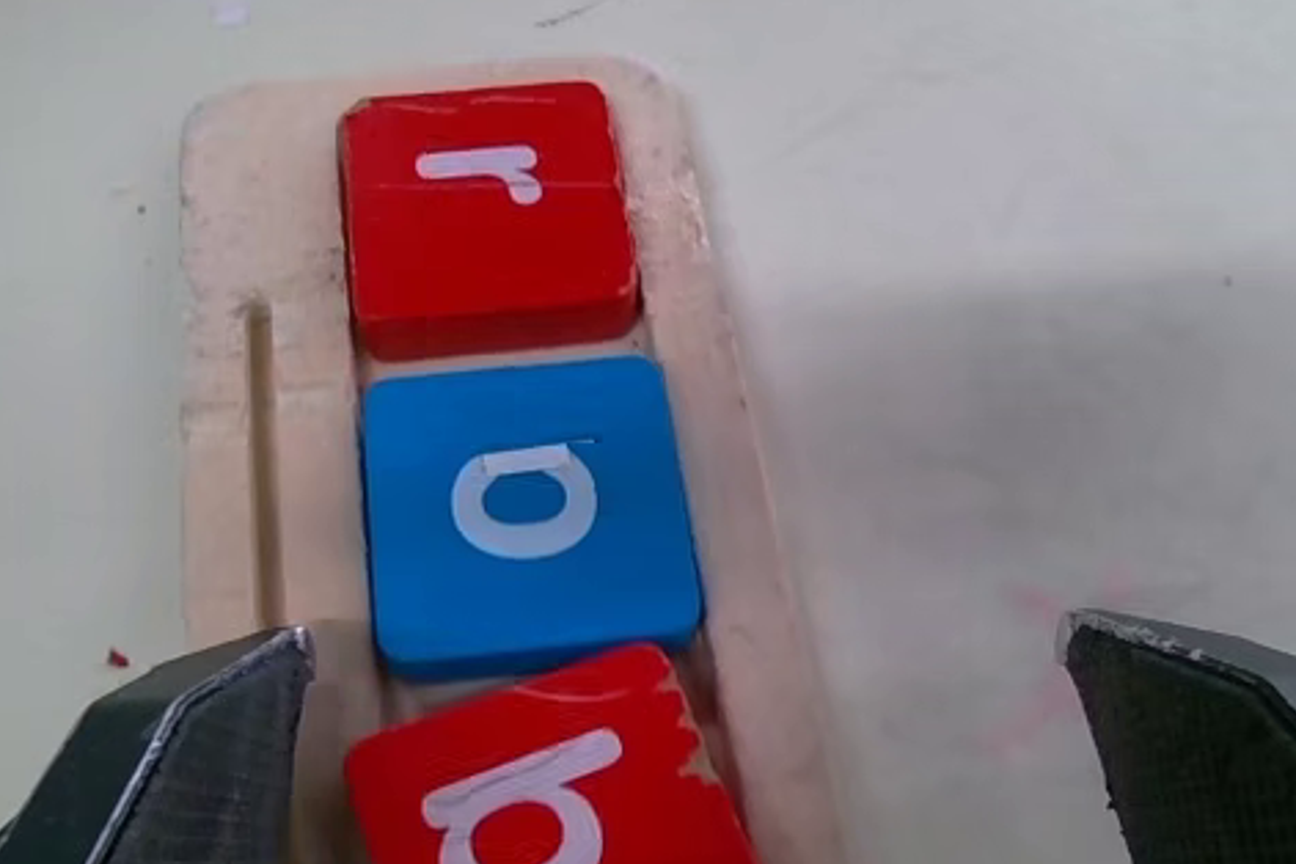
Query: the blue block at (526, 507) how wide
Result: 3 cm
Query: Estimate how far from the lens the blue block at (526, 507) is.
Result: 10 cm
